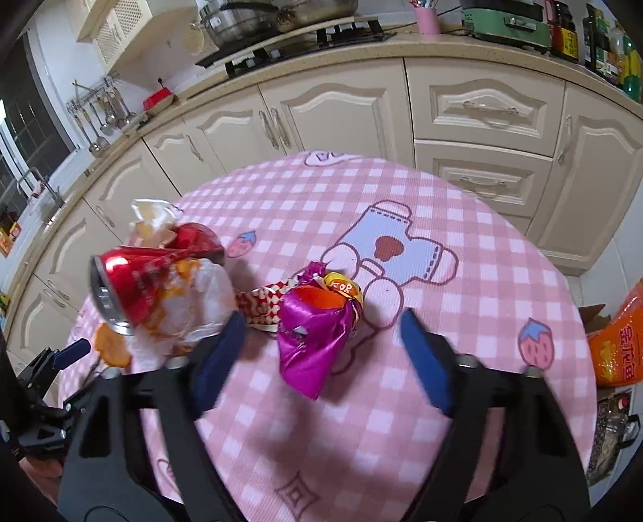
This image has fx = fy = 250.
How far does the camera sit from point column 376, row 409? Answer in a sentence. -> I'd estimate 10.4 cm.
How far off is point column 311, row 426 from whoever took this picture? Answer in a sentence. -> That's 10.6 cm.
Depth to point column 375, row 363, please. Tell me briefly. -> Maybe 12.0 cm.
